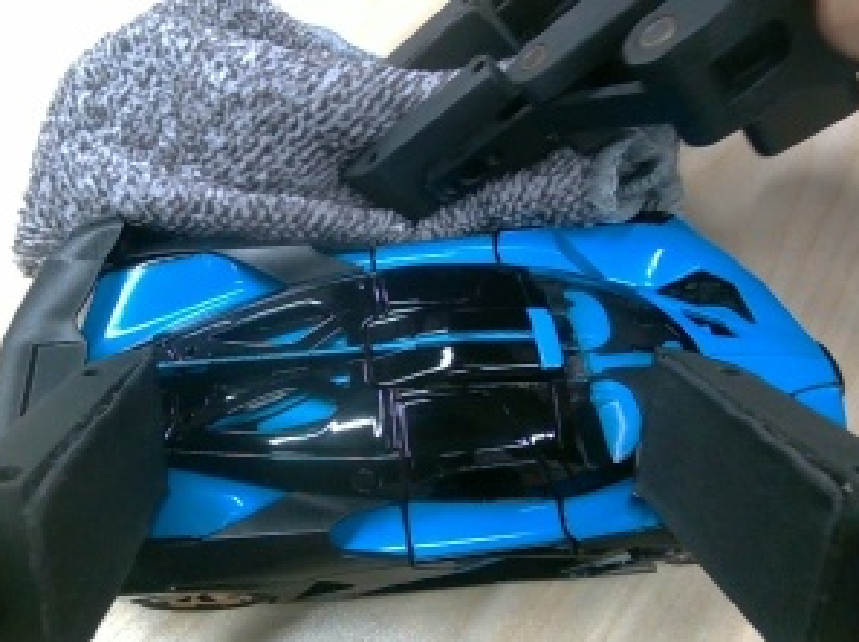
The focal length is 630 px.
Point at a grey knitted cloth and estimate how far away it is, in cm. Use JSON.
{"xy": [221, 108], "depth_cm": 12.8}
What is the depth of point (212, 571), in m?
0.09
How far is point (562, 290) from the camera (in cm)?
11.8
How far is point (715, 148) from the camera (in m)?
0.18
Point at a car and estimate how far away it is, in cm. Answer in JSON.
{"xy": [403, 383], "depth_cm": 10.7}
